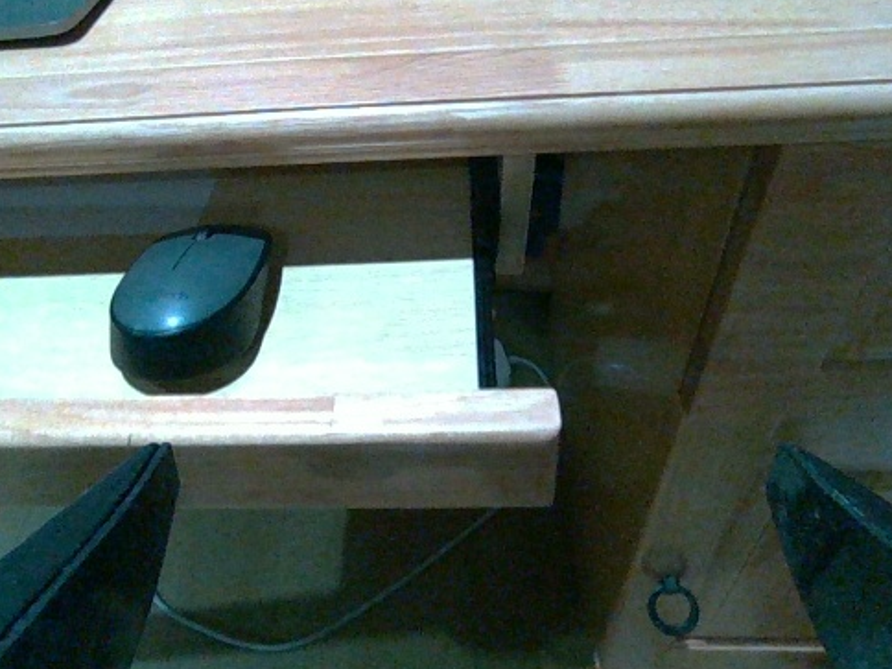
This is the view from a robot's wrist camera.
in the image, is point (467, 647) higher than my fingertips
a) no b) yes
a) no
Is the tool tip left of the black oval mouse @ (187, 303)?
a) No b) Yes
a) No
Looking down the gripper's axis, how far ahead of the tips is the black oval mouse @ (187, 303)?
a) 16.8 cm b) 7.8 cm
a) 16.8 cm
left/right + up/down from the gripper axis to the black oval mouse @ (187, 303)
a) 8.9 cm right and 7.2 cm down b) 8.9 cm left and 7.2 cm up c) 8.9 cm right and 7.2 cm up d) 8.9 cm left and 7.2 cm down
d) 8.9 cm left and 7.2 cm down
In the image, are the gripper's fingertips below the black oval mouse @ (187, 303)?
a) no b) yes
b) yes
